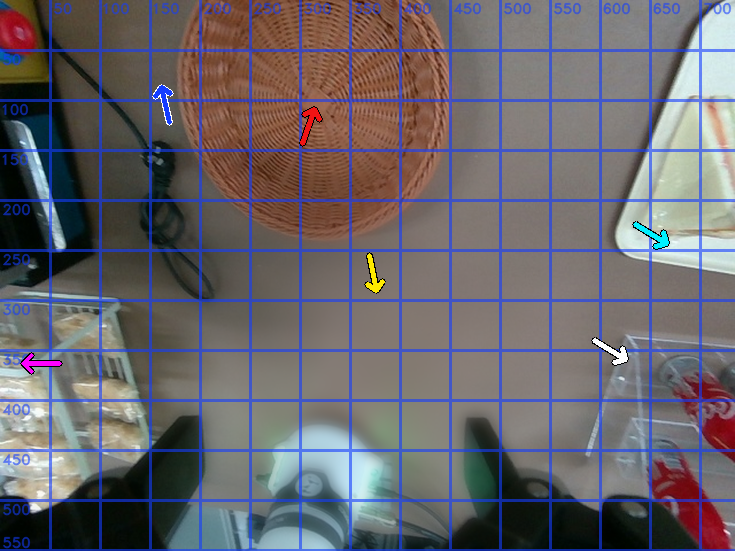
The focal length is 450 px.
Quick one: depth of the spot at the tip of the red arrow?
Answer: Approximately 50.0 centimetres
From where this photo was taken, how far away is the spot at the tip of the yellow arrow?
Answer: Approximately 60.8 centimetres
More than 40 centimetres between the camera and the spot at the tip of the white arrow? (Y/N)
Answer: Y
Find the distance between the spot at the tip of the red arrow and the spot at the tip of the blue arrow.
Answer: Approximately 19.5 centimetres
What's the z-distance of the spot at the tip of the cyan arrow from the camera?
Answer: Approximately 51.5 centimetres
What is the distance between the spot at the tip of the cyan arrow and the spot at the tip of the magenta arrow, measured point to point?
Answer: Approximately 80.5 centimetres
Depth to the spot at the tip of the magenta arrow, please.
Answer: Approximately 56.8 centimetres
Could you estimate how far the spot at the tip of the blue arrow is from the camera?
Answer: Approximately 53.2 centimetres
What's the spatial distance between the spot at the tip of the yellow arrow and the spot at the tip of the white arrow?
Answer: Approximately 34.6 centimetres
